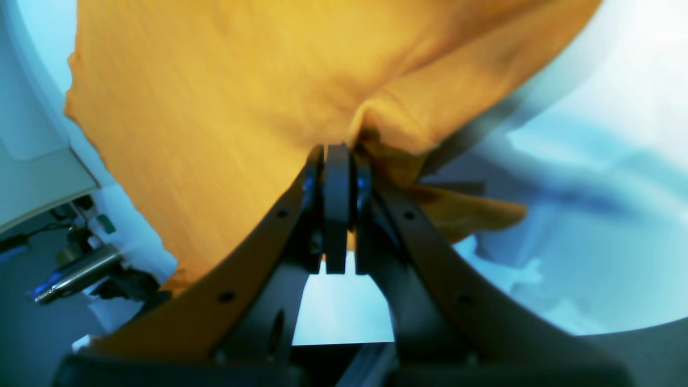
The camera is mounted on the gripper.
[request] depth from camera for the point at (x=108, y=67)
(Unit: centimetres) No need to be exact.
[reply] The point at (x=108, y=67) sits about 33 cm away.
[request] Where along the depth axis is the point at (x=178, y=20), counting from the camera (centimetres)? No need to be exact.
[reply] I'd estimate 22 cm.
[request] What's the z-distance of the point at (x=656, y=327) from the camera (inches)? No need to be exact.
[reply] The depth is 5 in.
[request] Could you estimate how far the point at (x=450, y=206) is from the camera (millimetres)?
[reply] I'd estimate 138 mm.
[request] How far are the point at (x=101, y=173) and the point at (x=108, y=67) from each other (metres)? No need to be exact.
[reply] Around 0.33 m.
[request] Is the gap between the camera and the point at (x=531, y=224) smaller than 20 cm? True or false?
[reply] true
